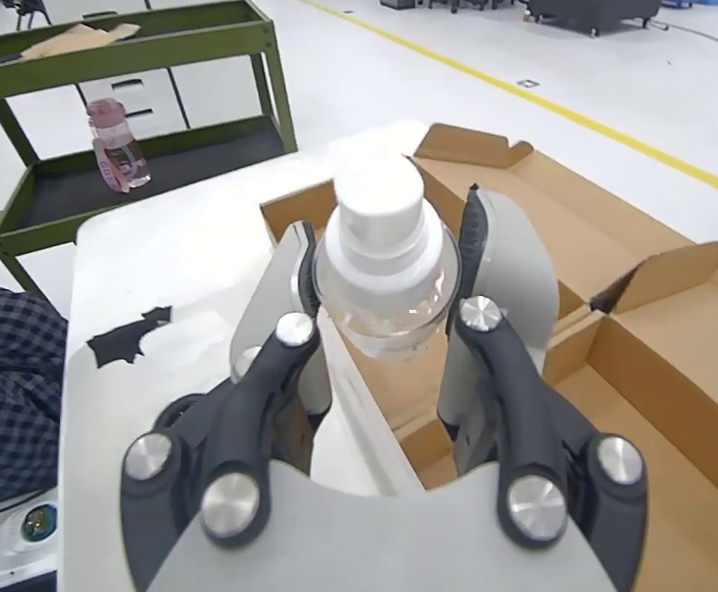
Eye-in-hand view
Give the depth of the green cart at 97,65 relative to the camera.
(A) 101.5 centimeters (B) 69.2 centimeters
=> B
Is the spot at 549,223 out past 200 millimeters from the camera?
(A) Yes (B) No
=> A
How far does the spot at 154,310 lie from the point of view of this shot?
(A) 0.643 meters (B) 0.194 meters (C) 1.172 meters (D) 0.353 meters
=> D
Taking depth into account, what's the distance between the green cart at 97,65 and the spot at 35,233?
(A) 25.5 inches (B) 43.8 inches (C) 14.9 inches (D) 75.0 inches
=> C
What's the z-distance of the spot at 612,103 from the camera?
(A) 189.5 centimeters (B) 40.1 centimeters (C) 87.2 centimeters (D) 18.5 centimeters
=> A
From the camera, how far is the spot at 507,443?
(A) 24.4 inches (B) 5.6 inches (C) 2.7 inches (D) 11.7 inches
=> C
